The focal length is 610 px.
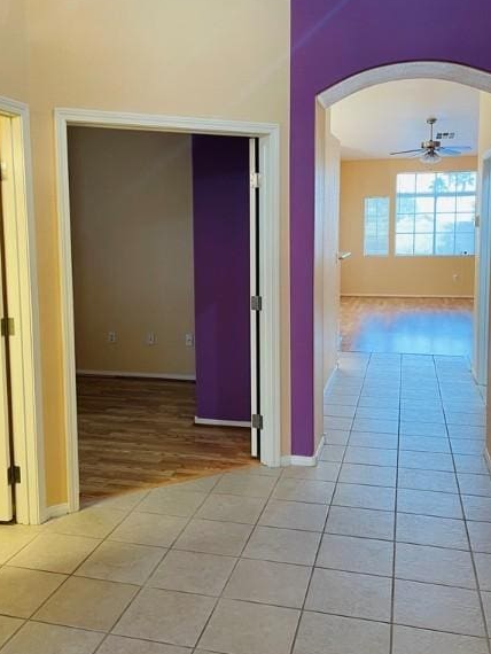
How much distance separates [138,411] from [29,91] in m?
2.98

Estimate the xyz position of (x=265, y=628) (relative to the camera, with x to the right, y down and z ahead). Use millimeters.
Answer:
(73, 1147, 2438)

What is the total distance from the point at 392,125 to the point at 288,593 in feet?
26.0

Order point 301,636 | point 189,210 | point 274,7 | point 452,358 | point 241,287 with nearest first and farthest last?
point 301,636, point 274,7, point 241,287, point 189,210, point 452,358

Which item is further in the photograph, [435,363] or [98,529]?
[435,363]

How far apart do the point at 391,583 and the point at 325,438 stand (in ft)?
5.87

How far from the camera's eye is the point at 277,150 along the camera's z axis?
3.66m

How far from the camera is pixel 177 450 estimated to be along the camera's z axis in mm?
4322

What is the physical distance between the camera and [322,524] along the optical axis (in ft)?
10.7

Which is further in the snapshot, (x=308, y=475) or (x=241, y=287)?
(x=241, y=287)

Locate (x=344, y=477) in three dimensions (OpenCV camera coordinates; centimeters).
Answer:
(60, 91, 385)

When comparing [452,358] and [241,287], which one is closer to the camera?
[241,287]

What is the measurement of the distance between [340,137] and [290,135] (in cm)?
639

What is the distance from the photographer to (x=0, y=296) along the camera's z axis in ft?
9.89

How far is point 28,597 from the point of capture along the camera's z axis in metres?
2.62

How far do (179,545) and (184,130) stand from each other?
7.25 ft

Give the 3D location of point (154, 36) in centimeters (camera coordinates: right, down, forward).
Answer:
(-49, -157, 321)

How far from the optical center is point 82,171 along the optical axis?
6089 millimetres

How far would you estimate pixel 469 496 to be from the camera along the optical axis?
11.8 ft

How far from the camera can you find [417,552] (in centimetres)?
301

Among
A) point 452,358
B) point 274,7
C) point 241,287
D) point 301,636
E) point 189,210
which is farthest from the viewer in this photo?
point 452,358

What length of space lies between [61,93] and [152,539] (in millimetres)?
2285

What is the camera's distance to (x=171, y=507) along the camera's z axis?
3447mm
